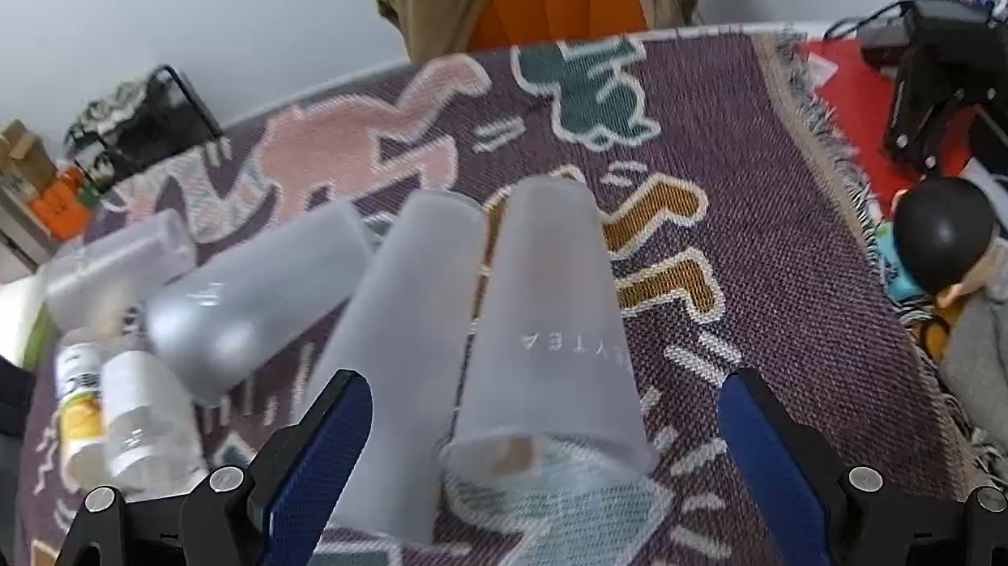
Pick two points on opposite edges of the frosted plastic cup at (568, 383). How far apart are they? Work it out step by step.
Real size ≈ 13.0 cm
Edge pixels: (543, 488), (603, 239)
Size in pixels = √((603 - 543)² + (488 - 239)²) = 256 px
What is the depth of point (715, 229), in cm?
29.8
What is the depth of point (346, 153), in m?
0.393
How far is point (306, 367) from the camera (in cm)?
29.0
